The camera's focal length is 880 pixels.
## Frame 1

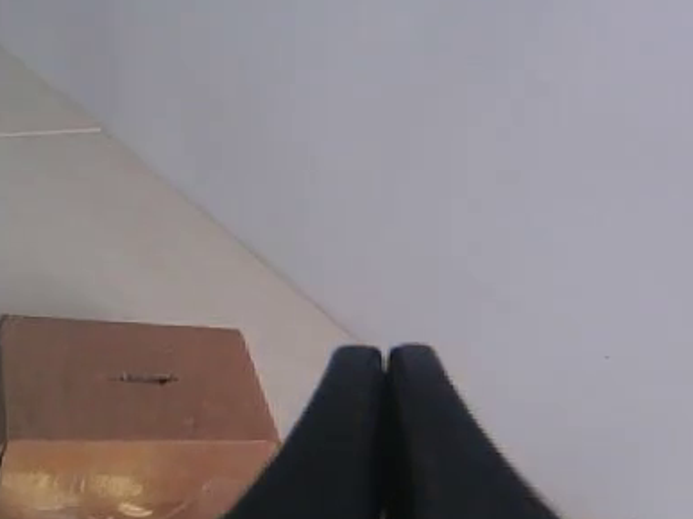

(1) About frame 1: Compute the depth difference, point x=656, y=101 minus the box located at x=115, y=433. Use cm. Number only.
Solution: 11.5
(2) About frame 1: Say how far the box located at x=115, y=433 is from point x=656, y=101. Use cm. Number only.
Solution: 50.4
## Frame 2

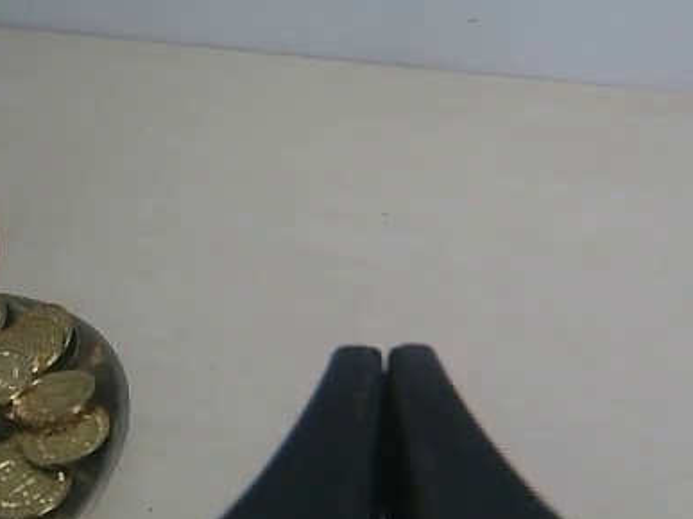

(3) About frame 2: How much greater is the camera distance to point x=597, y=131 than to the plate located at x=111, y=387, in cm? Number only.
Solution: 21.8
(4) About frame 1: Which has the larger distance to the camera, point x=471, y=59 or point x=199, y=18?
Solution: point x=199, y=18
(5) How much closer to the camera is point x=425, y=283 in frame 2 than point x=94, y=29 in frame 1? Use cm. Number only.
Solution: 73.6
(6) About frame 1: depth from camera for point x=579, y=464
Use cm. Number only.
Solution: 87.2
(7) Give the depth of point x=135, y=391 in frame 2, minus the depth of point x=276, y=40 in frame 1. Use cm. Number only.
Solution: -59.0
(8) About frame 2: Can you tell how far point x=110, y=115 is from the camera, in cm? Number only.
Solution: 63.6
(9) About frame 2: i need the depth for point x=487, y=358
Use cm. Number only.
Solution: 42.1
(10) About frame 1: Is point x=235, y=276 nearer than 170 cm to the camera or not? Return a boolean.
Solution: true
